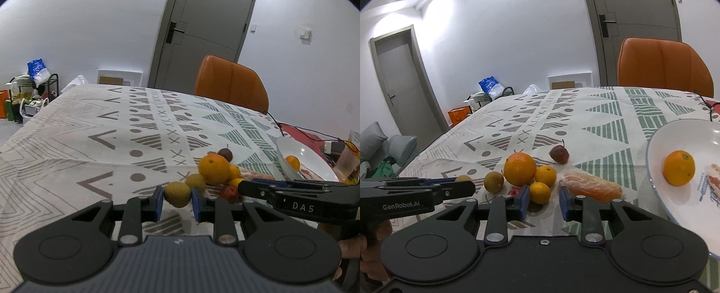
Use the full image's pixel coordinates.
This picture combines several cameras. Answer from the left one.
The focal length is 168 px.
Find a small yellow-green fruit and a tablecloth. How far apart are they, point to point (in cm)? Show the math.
Small yellow-green fruit: pixel (177, 194), depth: about 14.0 cm
Tablecloth: pixel (90, 135), depth: about 23.3 cm
Offset across the image: about 14.8 cm
Depth offset = 23.3 - 14.0 = 9.3 cm
Total distance = sqrt(offset across the image^2 + depth offset^2) = sqrt(14.8^2 + 9.3^2) = 17.5 cm
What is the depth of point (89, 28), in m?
1.11
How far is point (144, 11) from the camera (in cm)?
113.7
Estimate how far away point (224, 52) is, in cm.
150.7
